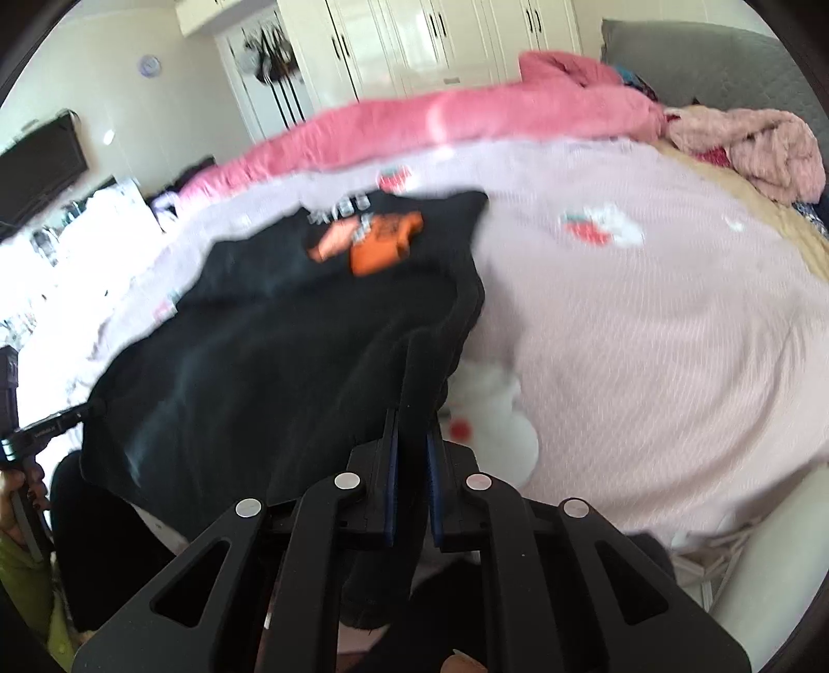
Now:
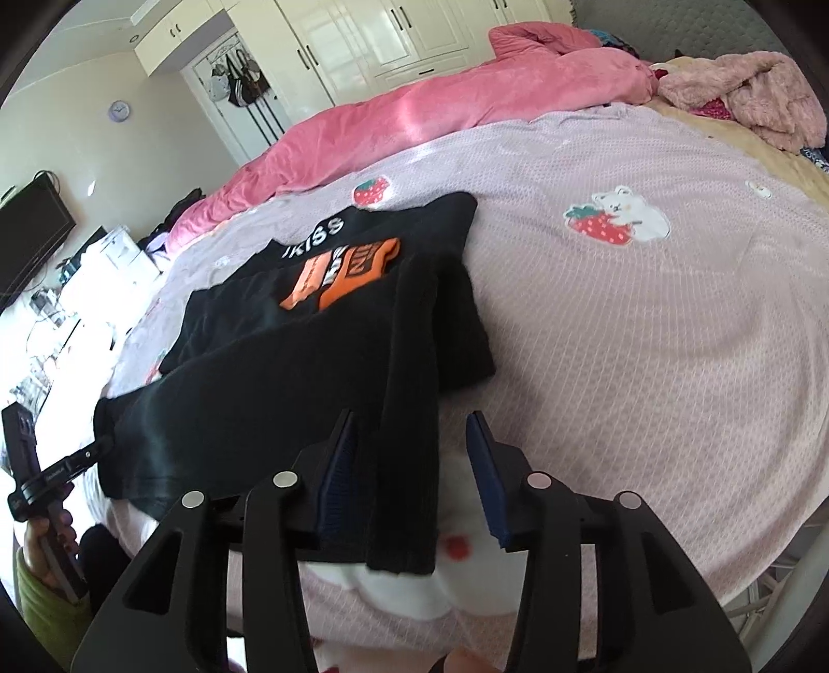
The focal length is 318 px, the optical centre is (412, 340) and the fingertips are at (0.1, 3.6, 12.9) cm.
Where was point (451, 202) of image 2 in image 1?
[466, 196]
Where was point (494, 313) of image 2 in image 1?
[492, 275]
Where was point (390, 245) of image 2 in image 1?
[415, 221]
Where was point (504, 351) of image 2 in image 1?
[497, 298]
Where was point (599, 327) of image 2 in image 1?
[574, 294]
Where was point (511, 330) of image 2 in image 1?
[504, 286]
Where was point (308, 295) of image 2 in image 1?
[338, 252]
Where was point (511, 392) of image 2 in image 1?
[503, 323]
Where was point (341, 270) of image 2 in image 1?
[370, 236]
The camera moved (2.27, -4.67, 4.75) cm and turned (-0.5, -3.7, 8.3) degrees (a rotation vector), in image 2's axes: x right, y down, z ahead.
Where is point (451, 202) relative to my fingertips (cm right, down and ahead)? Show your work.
In image 1: (466, 196)
Lens distortion: too large to triangulate
Estimated depth ≈ 27.8 cm
Right of the camera ≈ 3.7 cm
Down from the camera ≈ -13.0 cm
Offset = (right, down, depth) − fingertips = (3.7, -13.0, 27.8) − (0.1, 3.6, 12.9) = (3.6, -16.6, 14.9) cm
Is that point where the fingertips would close? no
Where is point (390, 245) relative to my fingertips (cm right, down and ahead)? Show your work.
In image 1: (415, 221)
Lens distortion: too large to triangulate
Estimated depth ≈ 25.7 cm
Right of the camera ≈ -1.8 cm
Down from the camera ≈ -8.0 cm
Offset = (right, down, depth) − fingertips = (-1.8, -8.0, 25.7) − (0.1, 3.6, 12.9) = (-1.9, -11.6, 12.8) cm
Is that point where the fingertips would close? no
